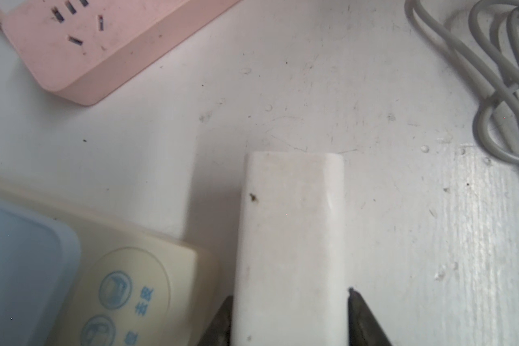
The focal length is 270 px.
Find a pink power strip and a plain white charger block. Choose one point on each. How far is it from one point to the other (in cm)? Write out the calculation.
Pink power strip: pixel (102, 22), depth ≈ 12.8 cm
Plain white charger block: pixel (289, 324), depth ≈ 6.9 cm
Difference in the image plane ≈ 13.0 cm
Depth difference = 12.8 − 6.9 = 5.9 cm
Distance = √(difference in the image plane² + depth difference²) = √(13.0² + 5.9²) = 14.3 cm
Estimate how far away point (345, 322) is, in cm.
7.3
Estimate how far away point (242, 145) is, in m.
0.139
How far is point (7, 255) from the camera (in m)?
0.099
